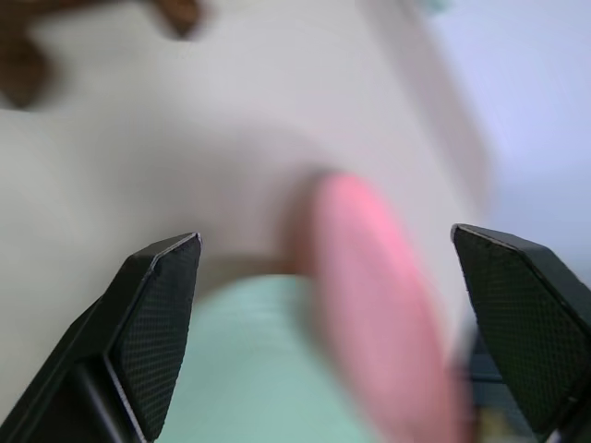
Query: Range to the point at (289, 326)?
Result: approx. 7.9 inches
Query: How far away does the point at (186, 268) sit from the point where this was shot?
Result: approx. 3.6 inches
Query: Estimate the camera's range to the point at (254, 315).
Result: approx. 7.1 inches
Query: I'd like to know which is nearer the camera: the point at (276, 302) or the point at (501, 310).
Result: the point at (501, 310)
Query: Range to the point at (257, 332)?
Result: approx. 7.2 inches
